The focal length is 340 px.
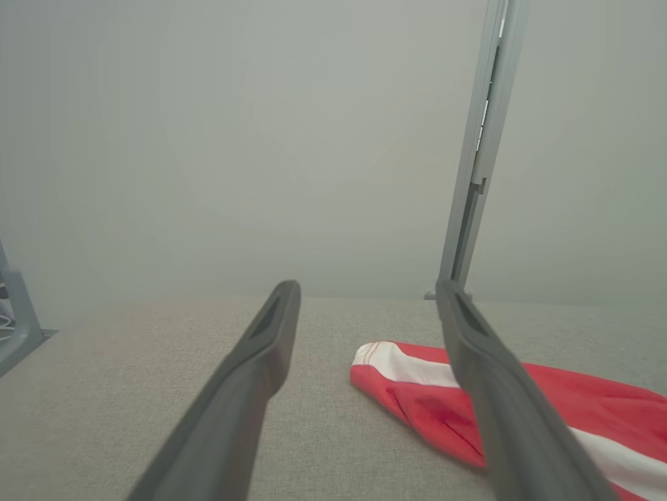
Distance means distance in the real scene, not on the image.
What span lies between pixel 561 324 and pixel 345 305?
278mm

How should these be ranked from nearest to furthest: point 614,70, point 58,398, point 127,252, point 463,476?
1. point 463,476
2. point 58,398
3. point 614,70
4. point 127,252

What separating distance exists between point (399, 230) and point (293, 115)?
12.23 inches

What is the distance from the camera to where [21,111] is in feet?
2.19

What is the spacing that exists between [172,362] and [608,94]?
0.84m

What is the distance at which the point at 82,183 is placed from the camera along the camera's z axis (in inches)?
28.40

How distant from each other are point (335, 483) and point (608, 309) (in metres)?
0.47

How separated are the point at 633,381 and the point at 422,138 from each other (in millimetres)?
502

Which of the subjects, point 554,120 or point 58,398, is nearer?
point 58,398

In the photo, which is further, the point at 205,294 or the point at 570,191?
the point at 205,294

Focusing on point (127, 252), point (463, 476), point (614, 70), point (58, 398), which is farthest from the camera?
point (127, 252)

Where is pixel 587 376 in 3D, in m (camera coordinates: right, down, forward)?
(0.231, 0.116, 0.292)

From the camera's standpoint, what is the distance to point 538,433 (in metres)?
0.05

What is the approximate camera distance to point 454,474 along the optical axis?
227 mm

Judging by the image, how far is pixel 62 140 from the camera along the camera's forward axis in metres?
0.69

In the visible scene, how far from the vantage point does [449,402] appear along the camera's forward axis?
24.4 centimetres

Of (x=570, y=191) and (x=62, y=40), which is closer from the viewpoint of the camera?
(x=62, y=40)

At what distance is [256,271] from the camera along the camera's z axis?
785mm

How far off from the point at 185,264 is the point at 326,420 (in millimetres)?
613

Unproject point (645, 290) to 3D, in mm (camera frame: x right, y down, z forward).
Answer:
(759, 100, 756)

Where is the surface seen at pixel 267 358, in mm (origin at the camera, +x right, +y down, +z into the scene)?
(-15, 25, 82)

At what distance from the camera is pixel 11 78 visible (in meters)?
0.64

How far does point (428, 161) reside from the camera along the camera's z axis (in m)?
0.67
